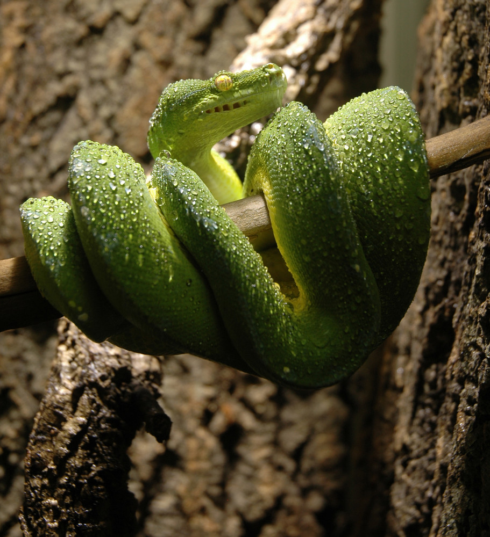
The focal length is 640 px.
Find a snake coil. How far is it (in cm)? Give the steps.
Pixel: (205, 257)
Opposite edges: (27, 257), (427, 212)
Size in the image = sqrt((427 - 27)^2 + (257 - 212)^2) = 403 px
Actual size ≈ 15.0 cm
Depth = focal length * actual size / size in the image = 640 * 15.0 / 403 = 23.8 cm
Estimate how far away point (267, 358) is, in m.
0.23
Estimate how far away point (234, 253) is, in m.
0.23
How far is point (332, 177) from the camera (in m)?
0.23
